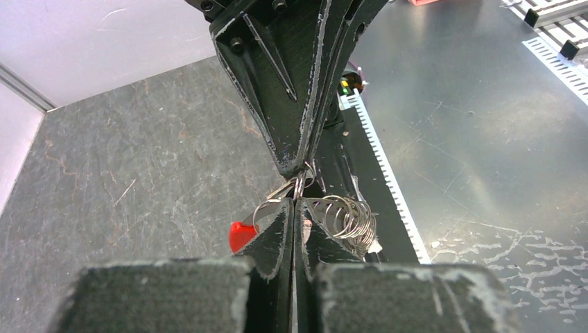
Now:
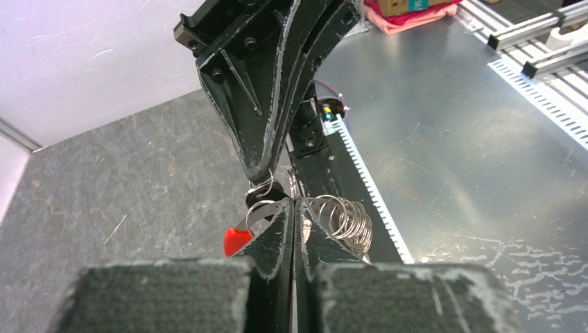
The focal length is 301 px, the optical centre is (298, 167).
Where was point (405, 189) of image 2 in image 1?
[421, 171]
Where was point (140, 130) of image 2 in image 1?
[152, 95]
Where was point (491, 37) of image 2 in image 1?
[529, 12]
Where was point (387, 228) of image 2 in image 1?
[399, 209]
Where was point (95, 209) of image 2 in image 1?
[105, 172]
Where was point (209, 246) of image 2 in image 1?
[215, 215]
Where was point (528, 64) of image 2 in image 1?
[568, 43]
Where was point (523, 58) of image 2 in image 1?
[563, 37]
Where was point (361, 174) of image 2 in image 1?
[375, 152]
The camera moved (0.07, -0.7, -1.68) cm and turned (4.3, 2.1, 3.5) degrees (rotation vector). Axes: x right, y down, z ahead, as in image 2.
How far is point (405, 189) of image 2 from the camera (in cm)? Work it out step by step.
Match in image 1: (421, 171)
Lens distortion: small
Without the rotation = (421, 171) rotated by (-4.3, -2.1, -3.5) degrees = (409, 186)
Disparity in x = 409 − 405 = 4 px, too small to triangulate
Depth ≈ 51.6 cm
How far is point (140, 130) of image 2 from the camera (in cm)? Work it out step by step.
Match in image 1: (152, 95)
Lens distortion: small
Without the rotation = (152, 95) rotated by (-4.3, -2.1, -3.5) degrees = (137, 127)
Disparity in x = 137 − 140 = -3 px, too small to triangulate
Depth ≈ 79.1 cm
